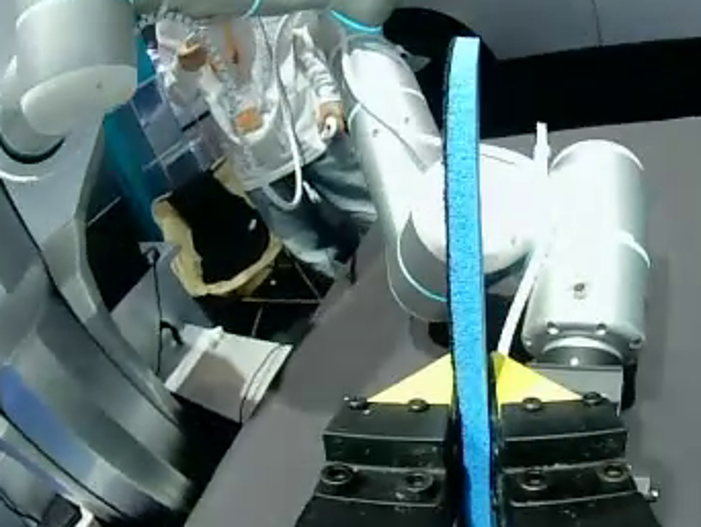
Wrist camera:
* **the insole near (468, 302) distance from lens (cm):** 9.4
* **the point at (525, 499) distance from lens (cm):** 6.8
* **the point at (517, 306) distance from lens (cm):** 31.9
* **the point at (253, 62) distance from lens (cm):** 109.4
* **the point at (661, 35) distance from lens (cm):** 161.7
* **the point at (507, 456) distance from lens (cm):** 8.0
